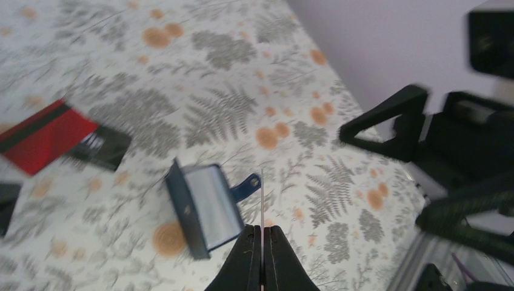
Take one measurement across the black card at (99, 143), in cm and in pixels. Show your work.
Real span ≈ 4.8 cm
Edges: (92, 164), (106, 127)
Span in pixels = √((106 − 92)² + (164 − 127)²) = 40 px
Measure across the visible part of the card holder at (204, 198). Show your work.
Real span ≈ 12.3 cm
Edges: (194, 258), (216, 165)
Span in pixels = √((216 − 194)² + (258 − 165)²) = 96 px
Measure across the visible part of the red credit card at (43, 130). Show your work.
Real span ≈ 5.5 cm
Edges: (33, 115), (60, 155)
Span in pixels = √((60 − 33)² + (155 − 115)²) = 48 px
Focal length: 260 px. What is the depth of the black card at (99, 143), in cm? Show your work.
Depth = focal length × real span / span in pixels = 260 × 4.8 / 40 = 31.2 cm
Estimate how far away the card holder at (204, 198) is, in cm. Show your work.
Depth = focal length × real span / span in pixels = 260 × 12.3 / 96 = 33.3 cm
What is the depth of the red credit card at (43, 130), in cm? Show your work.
Depth = focal length × real span / span in pixels = 260 × 5.5 / 48 = 29.8 cm
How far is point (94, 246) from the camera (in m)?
0.269
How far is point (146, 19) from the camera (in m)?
0.422
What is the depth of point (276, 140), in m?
0.448
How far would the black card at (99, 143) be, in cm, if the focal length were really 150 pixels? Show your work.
Depth = focal length × real span / span in pixels = 150 × 4.8 / 40 = 18.0 cm
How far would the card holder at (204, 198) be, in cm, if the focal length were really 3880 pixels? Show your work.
Depth = focal length × real span / span in pixels = 3880 × 12.3 / 96 = 497.1 cm
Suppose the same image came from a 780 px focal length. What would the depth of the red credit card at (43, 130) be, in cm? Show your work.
Depth = focal length × real span / span in pixels = 780 × 5.5 / 48 = 89.4 cm
